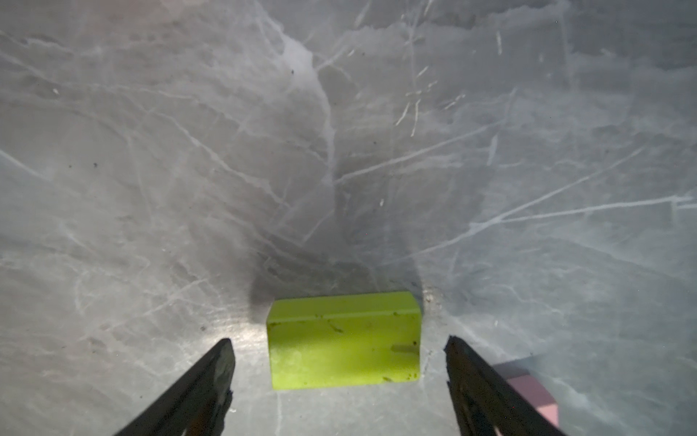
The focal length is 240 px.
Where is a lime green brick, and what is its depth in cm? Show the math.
Pixel: (349, 339)
Edges: (268, 345), (420, 335)
Size in pixels = √((420 - 268)² + (345 - 335)²) = 152 px
Real size ≈ 5.9 cm
Depth = focal length × real size / size in pixels = 240 × 5.9 / 152 = 9.3 cm
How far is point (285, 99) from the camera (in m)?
0.094
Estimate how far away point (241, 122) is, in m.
0.094
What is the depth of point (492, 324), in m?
0.114
